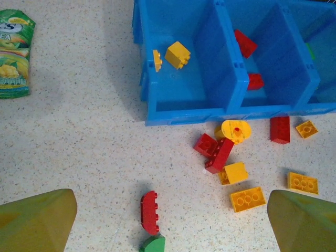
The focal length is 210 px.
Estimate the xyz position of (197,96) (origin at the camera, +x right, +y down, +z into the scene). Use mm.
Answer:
(62, -61, 427)

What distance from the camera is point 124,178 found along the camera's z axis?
34.3 centimetres

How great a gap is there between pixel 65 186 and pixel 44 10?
357 millimetres

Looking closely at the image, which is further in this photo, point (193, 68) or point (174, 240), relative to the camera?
point (193, 68)

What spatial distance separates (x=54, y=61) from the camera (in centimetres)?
38.3

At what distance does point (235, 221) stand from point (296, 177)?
0.506 feet

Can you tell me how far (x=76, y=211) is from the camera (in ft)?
0.313

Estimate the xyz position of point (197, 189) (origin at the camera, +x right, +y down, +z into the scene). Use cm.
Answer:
(5.2, 11.4, 36.5)

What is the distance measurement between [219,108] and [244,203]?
172mm

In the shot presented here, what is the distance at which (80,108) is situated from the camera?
36.5 cm

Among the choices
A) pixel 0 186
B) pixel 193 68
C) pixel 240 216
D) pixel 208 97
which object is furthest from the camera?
pixel 193 68

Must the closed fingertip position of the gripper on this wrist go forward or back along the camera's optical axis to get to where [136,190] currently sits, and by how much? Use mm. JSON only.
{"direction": "forward", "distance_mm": 248}

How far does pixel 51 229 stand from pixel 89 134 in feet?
0.963

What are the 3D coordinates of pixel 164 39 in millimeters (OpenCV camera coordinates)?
(-6, -194, 457)

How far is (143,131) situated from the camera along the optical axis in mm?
378

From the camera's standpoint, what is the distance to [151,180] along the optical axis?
0.352 m

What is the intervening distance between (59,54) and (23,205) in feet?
1.277

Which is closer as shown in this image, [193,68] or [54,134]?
[54,134]

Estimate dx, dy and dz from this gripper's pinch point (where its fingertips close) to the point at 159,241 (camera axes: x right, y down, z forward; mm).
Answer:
(-14, 135, 202)

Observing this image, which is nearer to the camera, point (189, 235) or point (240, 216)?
point (189, 235)

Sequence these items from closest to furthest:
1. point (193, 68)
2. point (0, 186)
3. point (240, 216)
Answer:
point (0, 186)
point (240, 216)
point (193, 68)

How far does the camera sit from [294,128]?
46.2cm

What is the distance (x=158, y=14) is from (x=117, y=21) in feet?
0.333

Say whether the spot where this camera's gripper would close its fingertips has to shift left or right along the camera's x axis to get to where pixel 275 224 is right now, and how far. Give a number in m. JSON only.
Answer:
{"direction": "right", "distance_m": 0.045}

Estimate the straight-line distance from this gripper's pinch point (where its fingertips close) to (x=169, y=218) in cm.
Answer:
27.3

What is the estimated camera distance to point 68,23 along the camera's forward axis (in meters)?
0.417

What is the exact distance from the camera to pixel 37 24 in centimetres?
40.0
